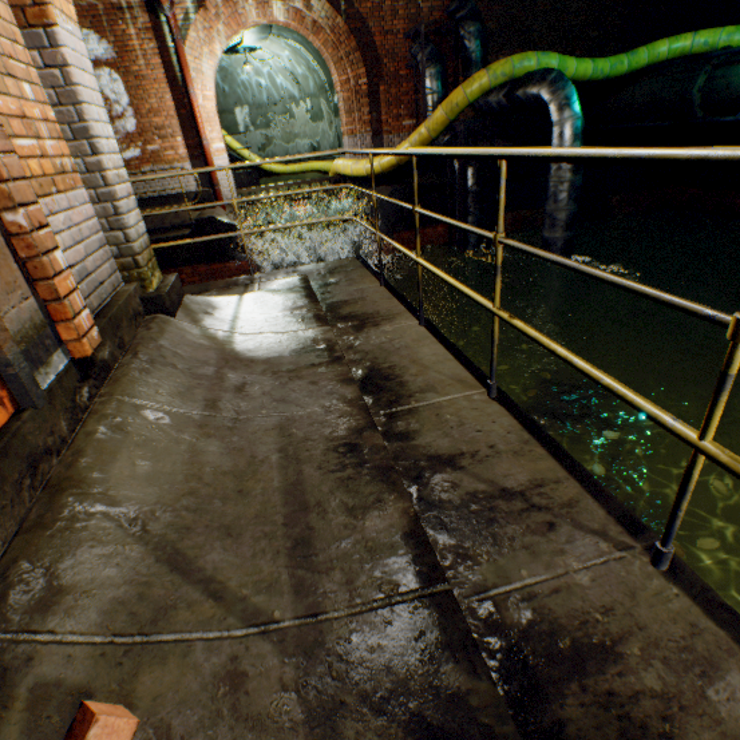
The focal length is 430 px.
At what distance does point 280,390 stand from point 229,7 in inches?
443

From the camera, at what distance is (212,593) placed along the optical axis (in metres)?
1.37

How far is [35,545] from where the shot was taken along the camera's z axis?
131 centimetres

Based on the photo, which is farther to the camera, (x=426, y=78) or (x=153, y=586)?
(x=426, y=78)

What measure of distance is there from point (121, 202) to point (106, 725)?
3079 mm

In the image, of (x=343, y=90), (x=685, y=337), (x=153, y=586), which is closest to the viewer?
(x=153, y=586)

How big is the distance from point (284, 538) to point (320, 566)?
19 centimetres

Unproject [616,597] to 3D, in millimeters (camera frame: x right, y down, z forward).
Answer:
(840, 781, 1441)

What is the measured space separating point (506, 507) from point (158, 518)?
141 centimetres

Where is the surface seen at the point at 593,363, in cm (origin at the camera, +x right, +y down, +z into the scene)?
(644, -16, 1249)

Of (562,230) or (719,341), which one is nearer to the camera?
(562,230)

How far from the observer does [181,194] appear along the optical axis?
442 inches

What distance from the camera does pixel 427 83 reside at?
421 inches

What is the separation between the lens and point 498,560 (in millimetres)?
1614

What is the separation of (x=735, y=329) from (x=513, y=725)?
116 centimetres

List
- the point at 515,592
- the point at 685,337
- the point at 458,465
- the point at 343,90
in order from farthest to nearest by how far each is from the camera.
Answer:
the point at 685,337 > the point at 343,90 > the point at 458,465 > the point at 515,592

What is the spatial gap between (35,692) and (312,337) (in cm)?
265

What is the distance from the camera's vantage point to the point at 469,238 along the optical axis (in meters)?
10.4

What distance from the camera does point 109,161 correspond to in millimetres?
2906

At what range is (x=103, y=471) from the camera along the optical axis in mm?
1678

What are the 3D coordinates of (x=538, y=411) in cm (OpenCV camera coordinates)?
(418, 106, 1067)

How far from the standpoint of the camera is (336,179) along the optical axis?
1232cm

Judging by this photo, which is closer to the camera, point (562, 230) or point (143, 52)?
point (562, 230)
